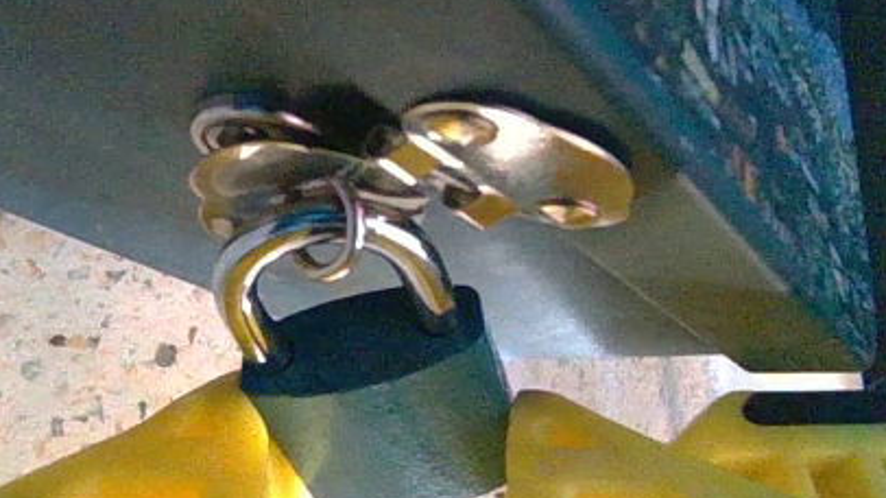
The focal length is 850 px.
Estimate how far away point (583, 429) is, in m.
0.080
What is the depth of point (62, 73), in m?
0.065
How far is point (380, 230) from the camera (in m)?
0.073
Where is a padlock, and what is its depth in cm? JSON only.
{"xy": [378, 389], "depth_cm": 7.8}
